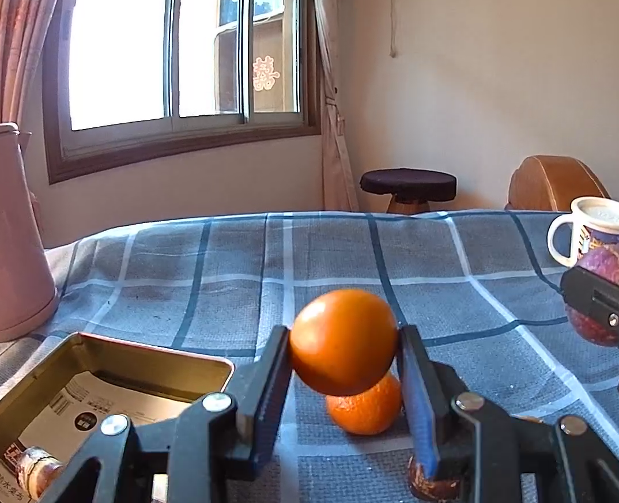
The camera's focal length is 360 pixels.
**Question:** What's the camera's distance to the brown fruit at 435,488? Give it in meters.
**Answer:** About 0.135 m

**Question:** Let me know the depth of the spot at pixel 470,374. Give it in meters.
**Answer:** About 0.235 m

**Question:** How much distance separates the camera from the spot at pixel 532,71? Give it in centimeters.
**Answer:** About 177.0 cm

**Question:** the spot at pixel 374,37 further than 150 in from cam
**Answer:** No

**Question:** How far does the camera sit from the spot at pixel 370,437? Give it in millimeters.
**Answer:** About 192 mm

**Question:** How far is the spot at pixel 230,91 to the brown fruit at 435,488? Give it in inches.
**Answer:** About 74.9 in

